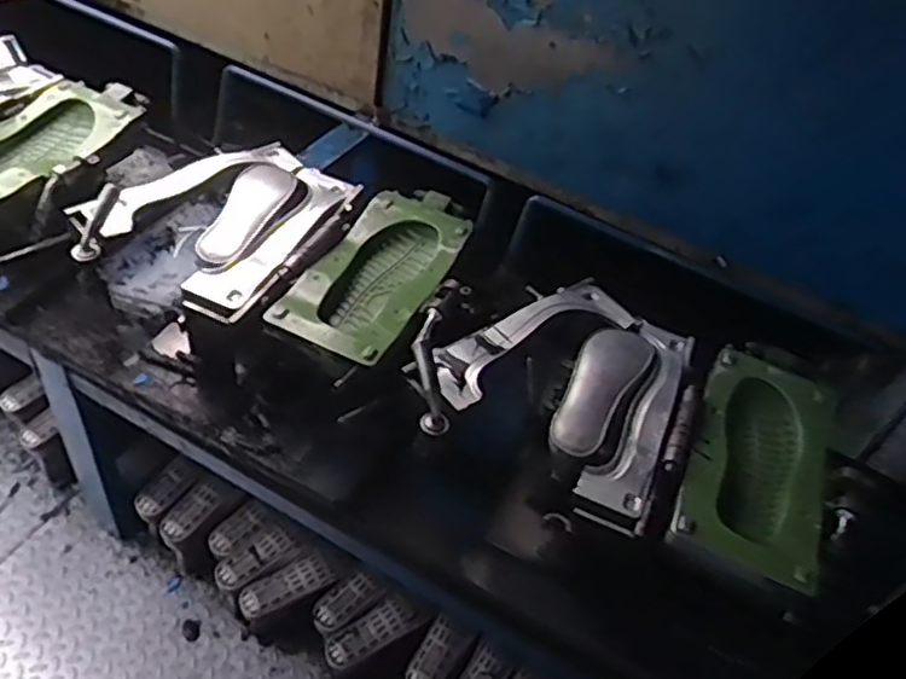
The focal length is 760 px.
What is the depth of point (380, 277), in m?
1.13
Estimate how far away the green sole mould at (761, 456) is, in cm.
101.9
